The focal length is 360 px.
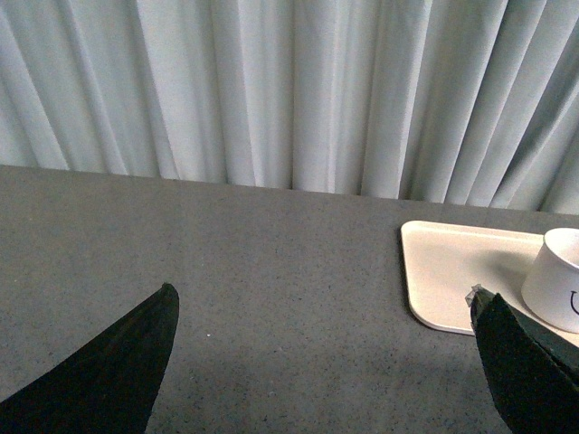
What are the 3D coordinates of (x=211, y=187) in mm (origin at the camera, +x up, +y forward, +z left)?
(72, 747, 161)

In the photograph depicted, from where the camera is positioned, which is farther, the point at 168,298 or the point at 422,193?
the point at 422,193

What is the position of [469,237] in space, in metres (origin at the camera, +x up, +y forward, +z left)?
(-0.024, 0.576, -0.290)

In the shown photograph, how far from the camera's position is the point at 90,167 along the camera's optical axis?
0.790 metres

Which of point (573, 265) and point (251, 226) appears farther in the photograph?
point (251, 226)

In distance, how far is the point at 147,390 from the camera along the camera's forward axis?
8.3 cm

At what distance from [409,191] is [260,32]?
406 millimetres

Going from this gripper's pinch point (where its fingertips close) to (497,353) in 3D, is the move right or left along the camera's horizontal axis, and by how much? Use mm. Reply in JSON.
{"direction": "right", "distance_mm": 41}

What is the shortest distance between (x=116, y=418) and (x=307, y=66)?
1.949 ft

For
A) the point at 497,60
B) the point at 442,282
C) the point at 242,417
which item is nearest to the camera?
the point at 242,417

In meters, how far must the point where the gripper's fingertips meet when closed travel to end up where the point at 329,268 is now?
0.410

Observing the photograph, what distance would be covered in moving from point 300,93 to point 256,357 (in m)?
0.438

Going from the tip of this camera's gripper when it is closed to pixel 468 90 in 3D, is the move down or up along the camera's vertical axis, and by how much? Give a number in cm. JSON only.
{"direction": "up", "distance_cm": 22.6}

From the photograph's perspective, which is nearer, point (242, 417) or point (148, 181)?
point (242, 417)

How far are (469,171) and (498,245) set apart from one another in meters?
0.151

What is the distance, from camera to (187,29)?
59.5 centimetres

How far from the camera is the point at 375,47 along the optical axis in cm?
57.5

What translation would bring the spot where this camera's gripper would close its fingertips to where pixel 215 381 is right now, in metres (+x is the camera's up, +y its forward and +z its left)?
(-0.133, 0.248, 0.080)

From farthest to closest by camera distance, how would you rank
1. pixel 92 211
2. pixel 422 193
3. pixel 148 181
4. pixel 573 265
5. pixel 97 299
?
pixel 148 181
pixel 422 193
pixel 92 211
pixel 97 299
pixel 573 265

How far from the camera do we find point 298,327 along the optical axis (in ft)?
1.345

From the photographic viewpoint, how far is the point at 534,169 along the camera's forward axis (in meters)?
0.635

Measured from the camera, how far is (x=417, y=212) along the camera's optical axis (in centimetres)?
65.4

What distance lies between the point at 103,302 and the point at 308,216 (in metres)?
0.347

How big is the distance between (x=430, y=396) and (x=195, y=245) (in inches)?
14.66

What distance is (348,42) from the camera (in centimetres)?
57.2

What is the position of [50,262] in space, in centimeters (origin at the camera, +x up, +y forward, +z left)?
(-5.7, 50.9, 34.0)

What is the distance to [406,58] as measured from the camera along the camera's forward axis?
547 millimetres
